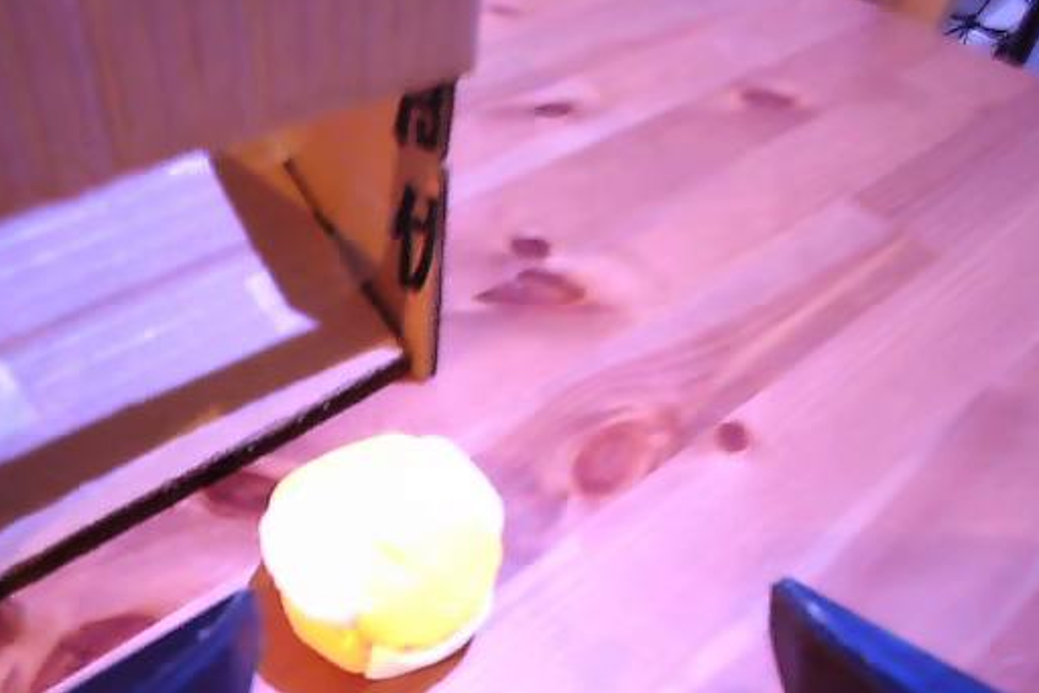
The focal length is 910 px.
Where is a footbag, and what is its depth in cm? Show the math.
Position in the image: (383, 545)
Endpoints: (283, 601), (501, 504)
Size in the image = √((501 - 283)² + (601 - 504)²) = 239 px
Physical size ≈ 5.6 cm
Depth = focal length × physical size / size in the image = 910 × 5.6 / 239 = 21.3 cm
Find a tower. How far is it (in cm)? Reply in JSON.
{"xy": [127, 139], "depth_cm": 17.4}
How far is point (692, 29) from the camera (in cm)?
48.8
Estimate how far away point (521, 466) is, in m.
0.27
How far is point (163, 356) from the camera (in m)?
0.26
